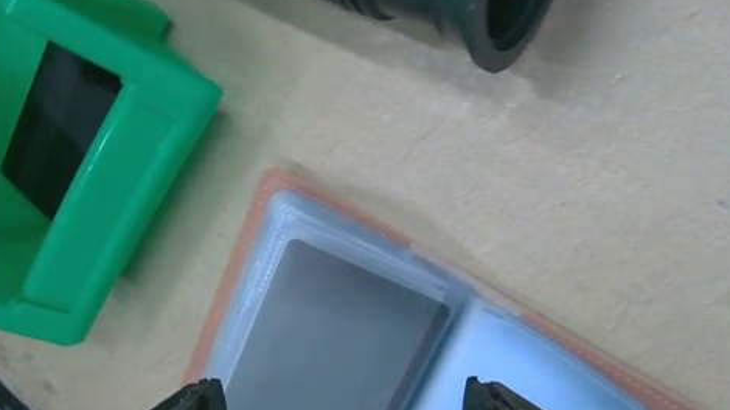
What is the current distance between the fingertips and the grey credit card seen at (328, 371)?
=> Roughly 6.8 cm.
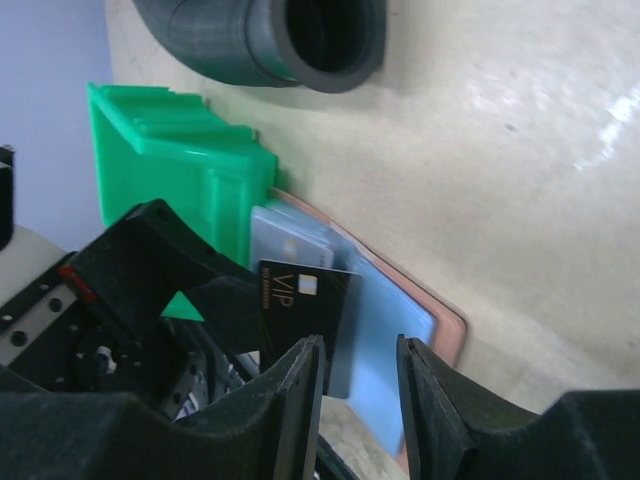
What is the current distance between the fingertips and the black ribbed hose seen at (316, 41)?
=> Roughly 12.6 cm.
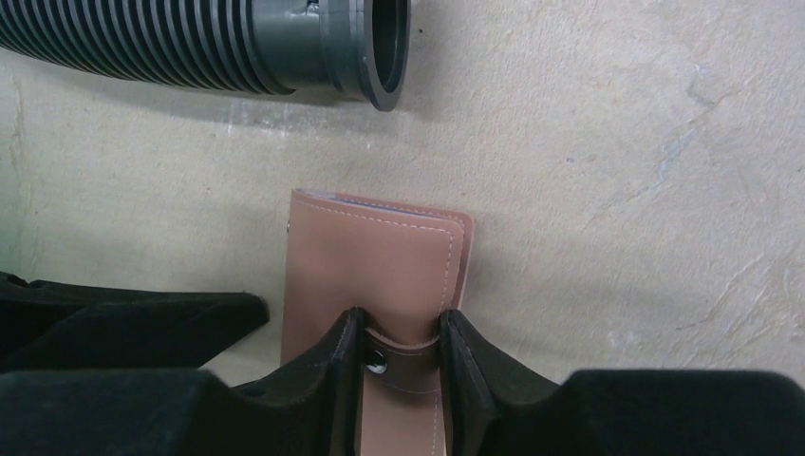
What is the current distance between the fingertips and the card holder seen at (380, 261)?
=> Roughly 1.8 cm.
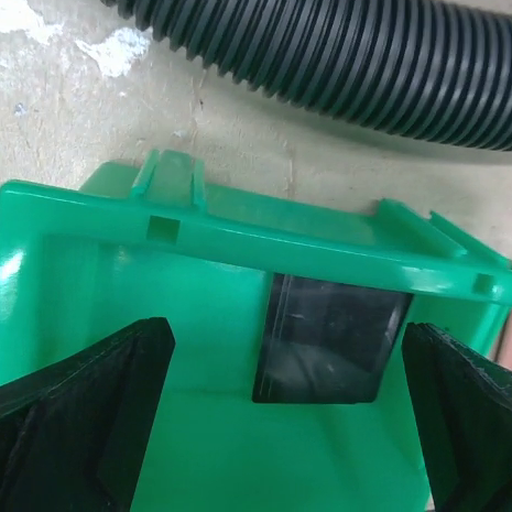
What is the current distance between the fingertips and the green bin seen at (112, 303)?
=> Roughly 8.8 cm.
